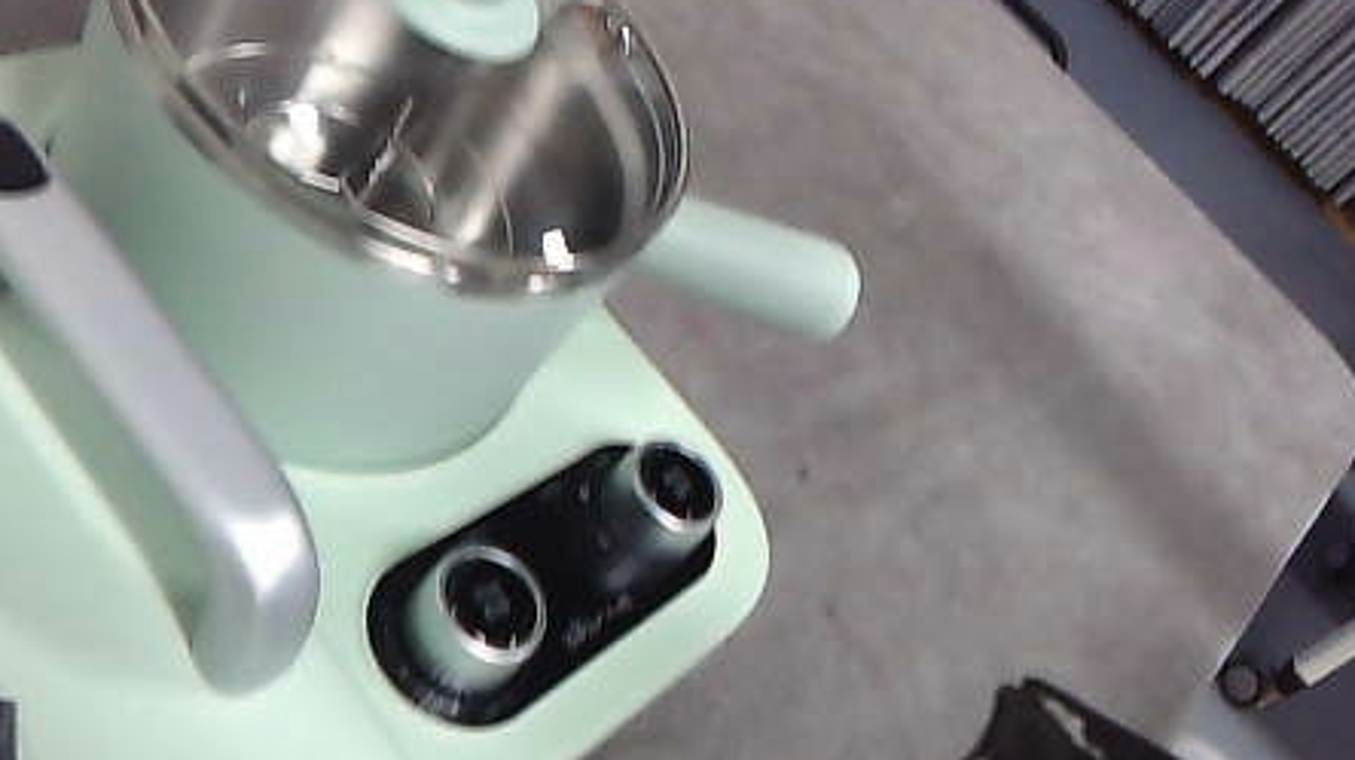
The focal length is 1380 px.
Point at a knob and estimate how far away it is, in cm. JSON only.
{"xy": [474, 618], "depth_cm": 35.0}
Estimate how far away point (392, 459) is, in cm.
38.2
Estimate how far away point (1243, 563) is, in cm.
66.9
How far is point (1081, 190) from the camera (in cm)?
82.4
